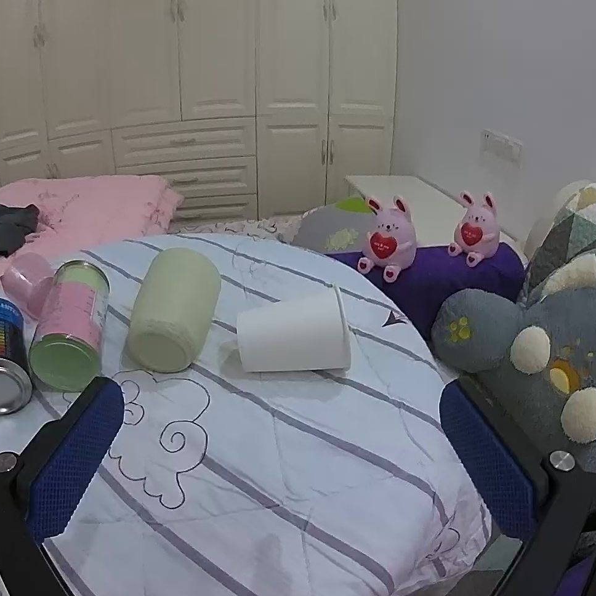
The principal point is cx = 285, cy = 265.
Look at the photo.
Tell me the coordinates of the grey plush toy in the camera's frame of reference, where the axes are x forward, y left, z up, in millimeters.
(477, -523, -121)
